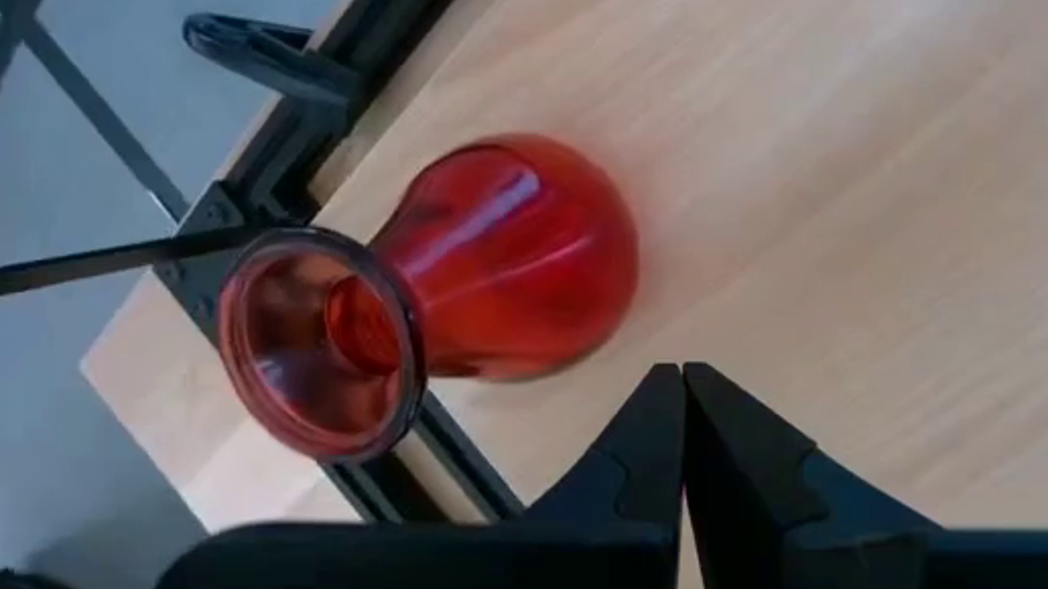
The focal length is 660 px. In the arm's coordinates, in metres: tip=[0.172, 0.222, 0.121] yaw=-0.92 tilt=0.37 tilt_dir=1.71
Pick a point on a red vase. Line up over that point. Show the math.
Red vase: at (492, 269)
Where the gripper would land: (747, 291)
Error right in the image: about -0.050 m
Error up in the image: about 0.013 m
Image right, in the arm's axes = (cos(yaw), sin(yaw)) = (cos(-0.92), sin(-0.92)) = (0.606, -0.796)
Image up, in the arm's axes = (-sin(yaw), cos(yaw)) = (0.796, 0.606)
Move = error right * image right + error up * image up = -0.050 * (0.606, -0.796) + 0.013 * (0.796, 0.606) = (-0.020, 0.048) m
Target = tip + move = (0.172, 0.222) + (-0.020, 0.048) = (0.152, 0.270) m
Distance to move = sqrt((-0.020)^2 + 0.048^2) = 0.052 m
Already lined up (within 0.02 m)? 0.052 >= 0.02, so no
